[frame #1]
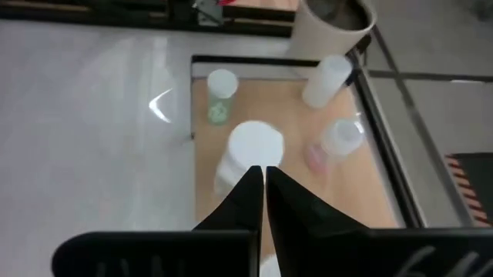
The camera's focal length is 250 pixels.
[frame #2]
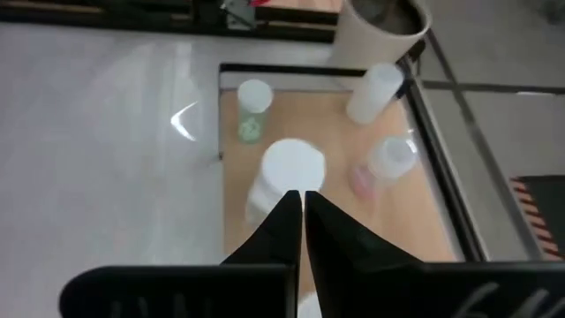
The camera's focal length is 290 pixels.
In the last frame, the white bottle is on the right.
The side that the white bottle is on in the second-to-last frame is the right.
